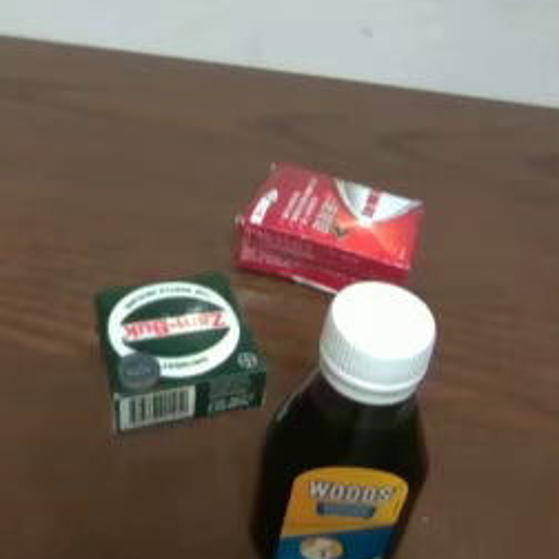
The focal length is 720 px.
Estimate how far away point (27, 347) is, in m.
0.326
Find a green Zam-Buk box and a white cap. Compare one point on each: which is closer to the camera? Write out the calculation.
Green Zam-Buk box: at (178, 342), depth ≈ 30.0 cm
White cap: at (380, 329), depth ≈ 19.3 cm
Comparison: 19.3 < 30.0
Closer to the camera: white cap
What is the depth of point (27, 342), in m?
0.329
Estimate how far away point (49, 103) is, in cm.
52.4
